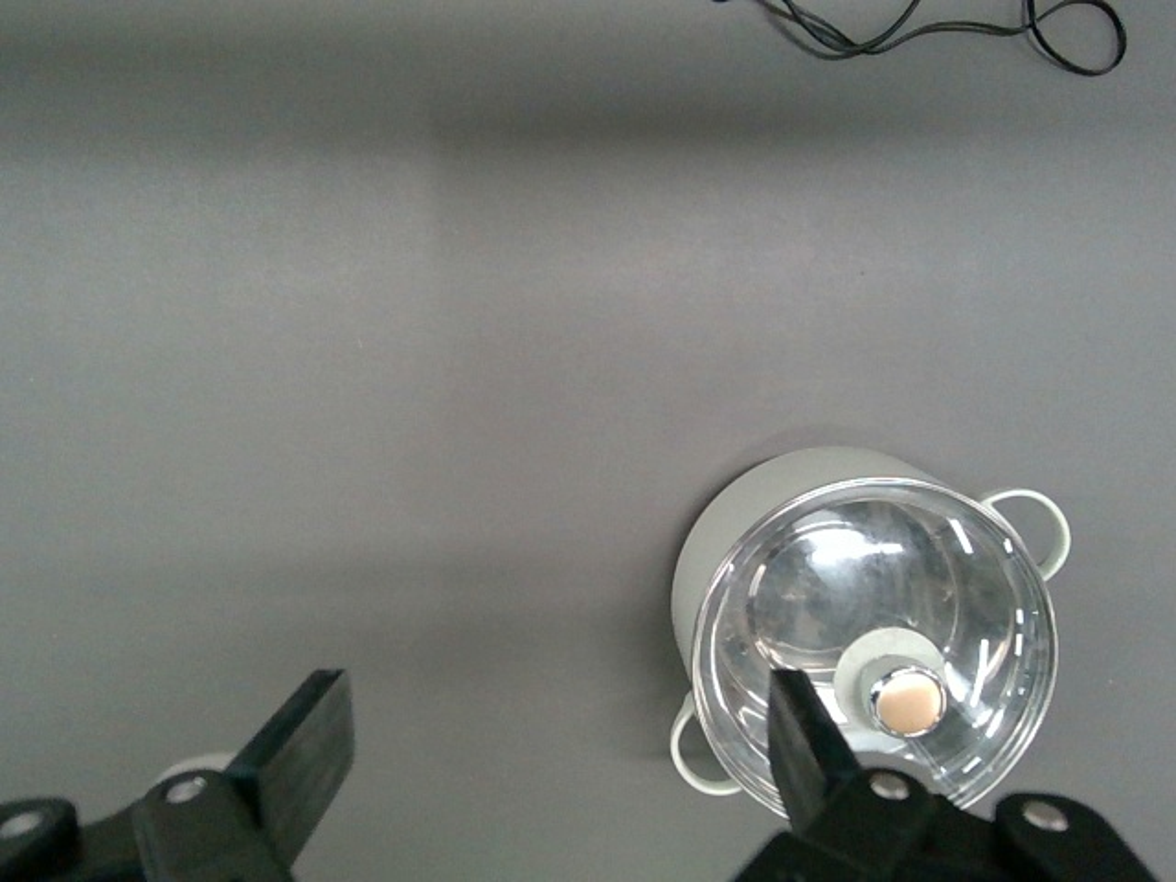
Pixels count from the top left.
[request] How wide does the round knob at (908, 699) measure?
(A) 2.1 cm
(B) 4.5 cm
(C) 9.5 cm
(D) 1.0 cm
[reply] B
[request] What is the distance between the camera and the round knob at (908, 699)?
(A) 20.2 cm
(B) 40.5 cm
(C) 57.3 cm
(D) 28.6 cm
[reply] B
